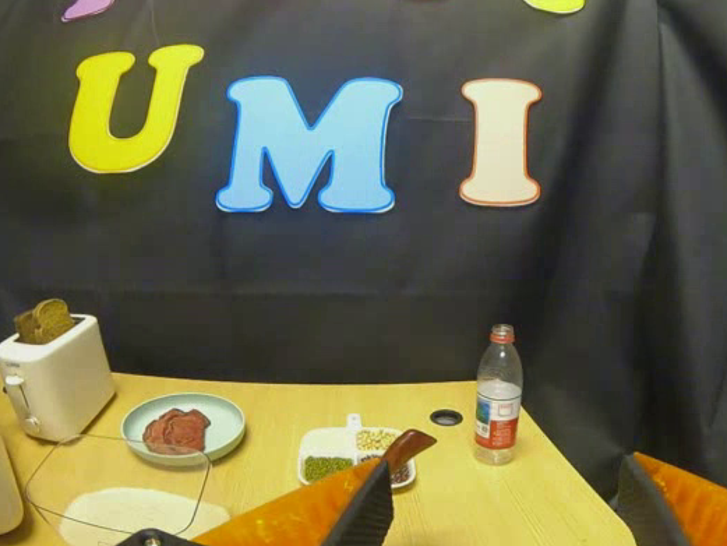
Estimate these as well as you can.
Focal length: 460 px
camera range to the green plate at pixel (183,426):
629 mm
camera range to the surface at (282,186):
867 mm
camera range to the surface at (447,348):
914 mm
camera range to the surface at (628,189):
777 mm
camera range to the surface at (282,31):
820 mm
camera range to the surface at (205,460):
559 mm
